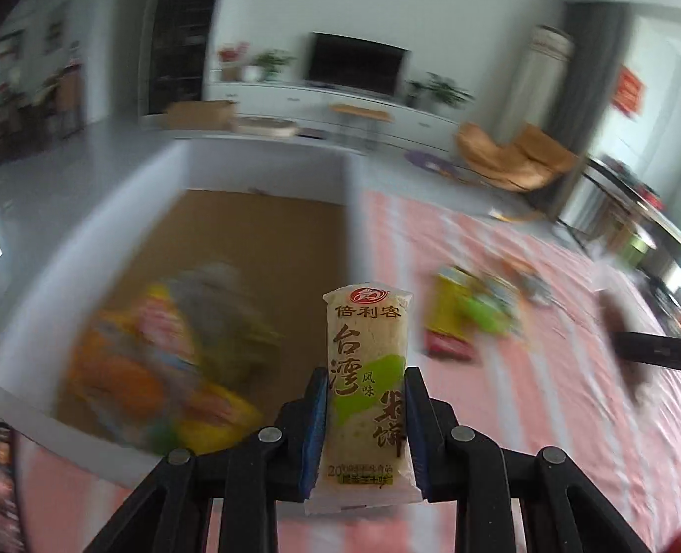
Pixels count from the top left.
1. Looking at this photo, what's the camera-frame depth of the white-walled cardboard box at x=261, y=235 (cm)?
40.6 centimetres
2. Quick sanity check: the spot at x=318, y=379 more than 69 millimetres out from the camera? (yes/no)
yes
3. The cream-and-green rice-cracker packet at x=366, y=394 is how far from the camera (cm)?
10.3 centimetres
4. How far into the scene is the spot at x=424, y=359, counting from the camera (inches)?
12.1 inches
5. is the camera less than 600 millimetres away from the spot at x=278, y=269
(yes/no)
yes
